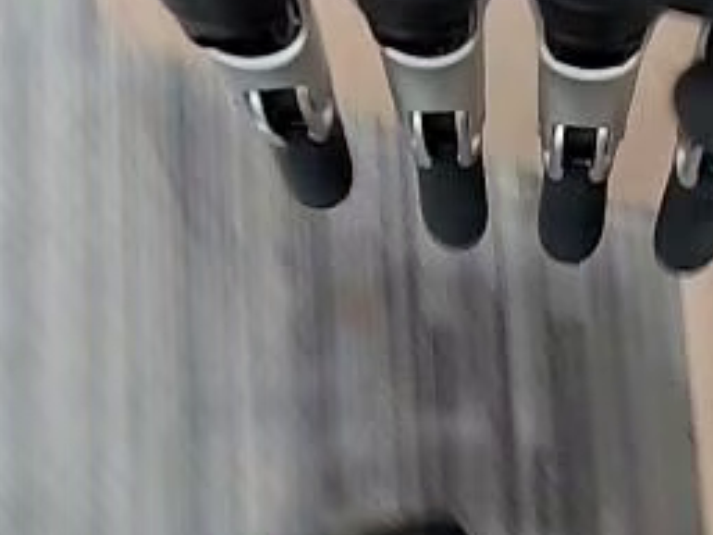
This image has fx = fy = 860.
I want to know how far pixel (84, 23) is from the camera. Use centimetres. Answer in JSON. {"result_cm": 68.7}
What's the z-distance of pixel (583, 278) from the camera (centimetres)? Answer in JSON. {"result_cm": 65.1}
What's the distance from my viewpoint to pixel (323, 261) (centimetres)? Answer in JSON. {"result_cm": 64.0}
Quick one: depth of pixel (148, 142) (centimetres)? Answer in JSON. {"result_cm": 66.1}
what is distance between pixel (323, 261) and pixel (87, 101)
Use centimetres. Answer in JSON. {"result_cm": 18.8}
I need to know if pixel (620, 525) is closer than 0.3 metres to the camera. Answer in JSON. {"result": false}
